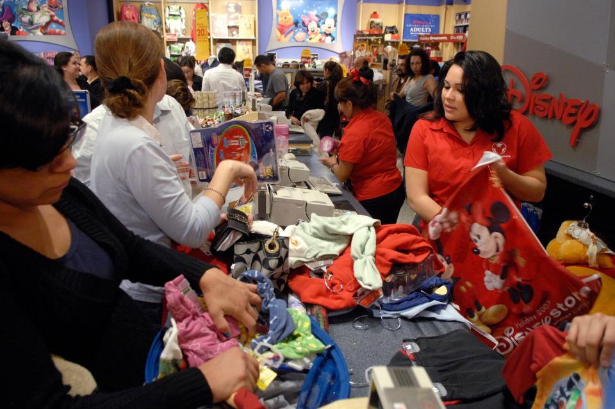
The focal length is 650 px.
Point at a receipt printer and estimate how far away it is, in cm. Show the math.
Position in the image: (289, 204)
Opposite edges: (254, 202), (332, 205)
Span in the image = √((332 - 254)² + (205 - 202)²) = 78 px
Real span ≈ 26.0 cm
Depth = focal length × real span / span in the image = 650 × 26.0 / 78 = 216.7 cm
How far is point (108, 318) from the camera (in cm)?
127.0
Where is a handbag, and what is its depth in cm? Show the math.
Position in the image: (263, 258)
Opposite edges: (233, 248), (289, 267)
Span in the image = √((289 - 233)² + (267 - 248)²) = 59 px
Real span ≈ 16.4 cm
Depth = focal length × real span / span in the image = 650 × 16.4 / 59 = 180.7 cm
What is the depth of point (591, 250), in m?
2.552
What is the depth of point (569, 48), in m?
3.013
